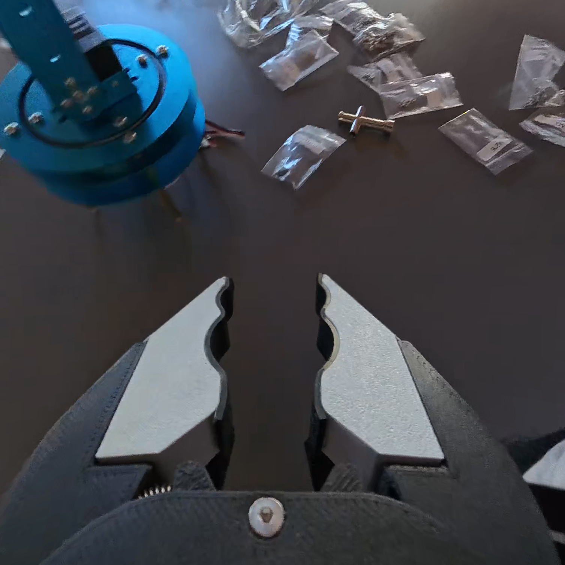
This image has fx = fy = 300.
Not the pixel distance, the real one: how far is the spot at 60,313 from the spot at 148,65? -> roughly 17.3cm
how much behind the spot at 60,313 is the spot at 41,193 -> roughly 4.3cm
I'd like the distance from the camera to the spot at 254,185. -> roughly 25.0cm
